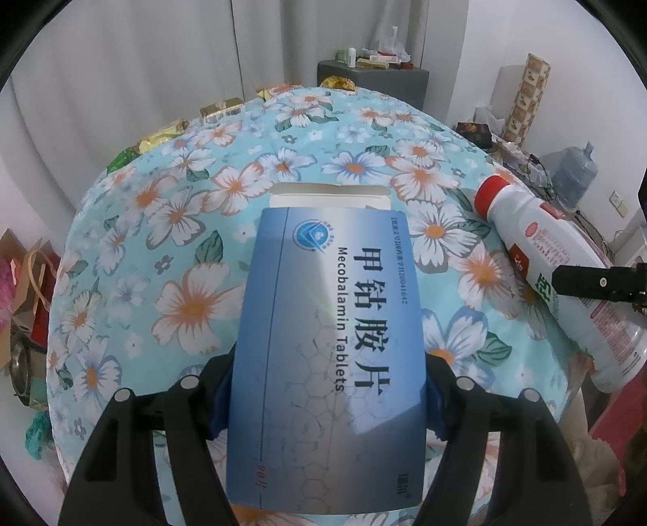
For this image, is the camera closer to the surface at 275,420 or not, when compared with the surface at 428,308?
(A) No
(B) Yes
(B) Yes
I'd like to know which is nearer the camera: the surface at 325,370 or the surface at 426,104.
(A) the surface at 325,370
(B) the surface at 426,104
(A) the surface at 325,370
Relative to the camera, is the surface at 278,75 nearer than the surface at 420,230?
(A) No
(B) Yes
(A) No
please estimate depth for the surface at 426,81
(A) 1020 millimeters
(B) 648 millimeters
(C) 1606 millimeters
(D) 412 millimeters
(A) 1020 millimeters
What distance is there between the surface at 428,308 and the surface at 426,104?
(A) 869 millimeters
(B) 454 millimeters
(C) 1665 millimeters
(C) 1665 millimeters
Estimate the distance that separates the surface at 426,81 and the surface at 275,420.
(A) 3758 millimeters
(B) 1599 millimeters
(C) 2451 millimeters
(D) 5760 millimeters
(B) 1599 millimeters
